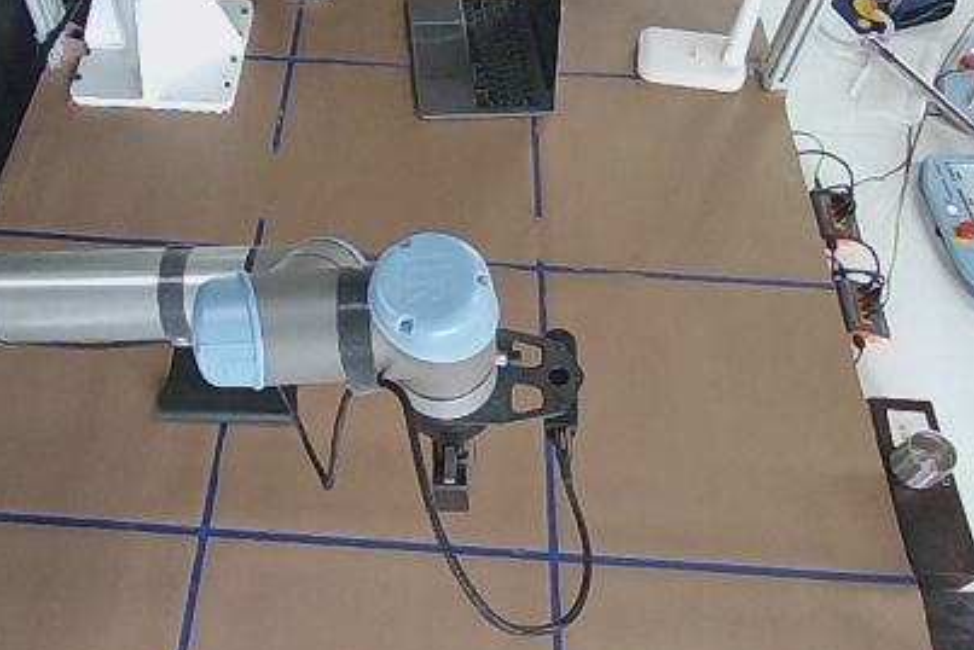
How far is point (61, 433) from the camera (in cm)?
109.5
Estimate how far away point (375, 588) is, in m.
0.986
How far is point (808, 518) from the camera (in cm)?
103.4
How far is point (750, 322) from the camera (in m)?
1.191
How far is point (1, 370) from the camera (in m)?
1.148
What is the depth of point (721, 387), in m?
1.133
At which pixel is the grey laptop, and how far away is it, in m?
(499, 51), 1.495 m
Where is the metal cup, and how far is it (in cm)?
(926, 457), 109.2 cm
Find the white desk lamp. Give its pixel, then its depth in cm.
(665, 59), 145.4 cm
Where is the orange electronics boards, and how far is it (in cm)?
(861, 296), 128.8 cm
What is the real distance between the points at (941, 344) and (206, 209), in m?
1.084
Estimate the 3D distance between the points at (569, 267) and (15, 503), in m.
0.772
